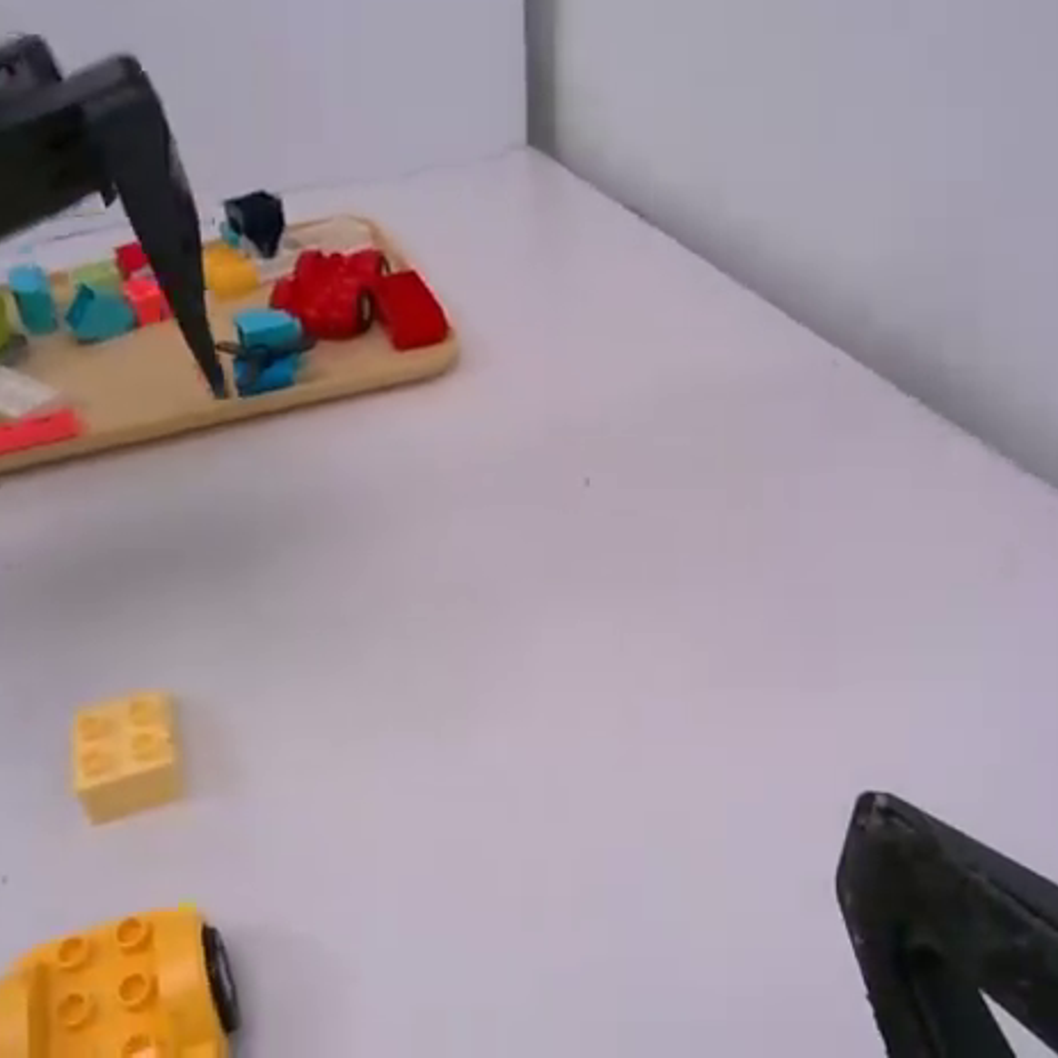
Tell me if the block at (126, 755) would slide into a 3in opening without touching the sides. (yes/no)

Yes.

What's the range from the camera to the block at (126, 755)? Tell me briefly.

The camera is 11.6in from the block at (126, 755).

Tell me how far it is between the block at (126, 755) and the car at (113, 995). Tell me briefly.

~3.2in

